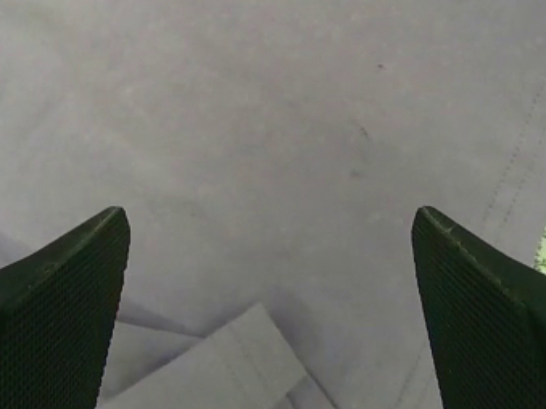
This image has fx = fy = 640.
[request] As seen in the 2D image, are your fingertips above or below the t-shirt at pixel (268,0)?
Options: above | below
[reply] below
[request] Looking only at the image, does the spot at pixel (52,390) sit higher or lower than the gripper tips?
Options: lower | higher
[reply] lower
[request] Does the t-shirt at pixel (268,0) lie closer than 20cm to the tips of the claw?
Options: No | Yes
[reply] Yes
